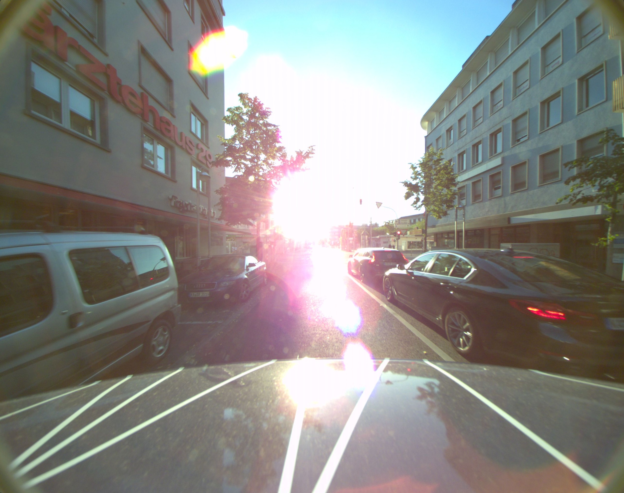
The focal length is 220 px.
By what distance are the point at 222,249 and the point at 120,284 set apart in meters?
13.9

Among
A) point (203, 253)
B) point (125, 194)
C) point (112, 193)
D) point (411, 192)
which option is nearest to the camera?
point (112, 193)

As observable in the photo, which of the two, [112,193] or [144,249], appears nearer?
[144,249]

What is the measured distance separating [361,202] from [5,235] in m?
21.0

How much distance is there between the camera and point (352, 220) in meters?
59.9

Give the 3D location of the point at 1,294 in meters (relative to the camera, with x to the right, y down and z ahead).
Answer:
(-2.23, 0.32, 1.57)

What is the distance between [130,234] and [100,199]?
5.73 feet

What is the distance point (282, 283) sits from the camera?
10.1m

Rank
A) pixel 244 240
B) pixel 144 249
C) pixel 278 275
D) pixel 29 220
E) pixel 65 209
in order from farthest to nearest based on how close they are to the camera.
pixel 244 240
pixel 278 275
pixel 29 220
pixel 65 209
pixel 144 249

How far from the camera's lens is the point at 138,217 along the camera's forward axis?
6045 millimetres

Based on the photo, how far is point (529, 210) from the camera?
44.0ft

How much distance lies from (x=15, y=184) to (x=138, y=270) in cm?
507

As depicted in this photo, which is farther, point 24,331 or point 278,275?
point 278,275

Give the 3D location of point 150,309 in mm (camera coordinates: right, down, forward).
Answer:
(-2113, 789, 2836)

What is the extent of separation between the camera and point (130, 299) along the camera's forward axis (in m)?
2.59

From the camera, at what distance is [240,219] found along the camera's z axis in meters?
11.4

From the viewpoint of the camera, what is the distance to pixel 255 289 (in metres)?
7.43

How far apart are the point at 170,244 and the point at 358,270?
28.3ft

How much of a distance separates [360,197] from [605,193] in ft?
52.6

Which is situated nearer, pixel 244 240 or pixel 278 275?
pixel 278 275

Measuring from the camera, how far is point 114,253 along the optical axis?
8.36 ft

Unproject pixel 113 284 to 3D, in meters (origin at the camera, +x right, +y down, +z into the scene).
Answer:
(-2.19, 0.39, 2.39)

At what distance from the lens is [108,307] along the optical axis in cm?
239
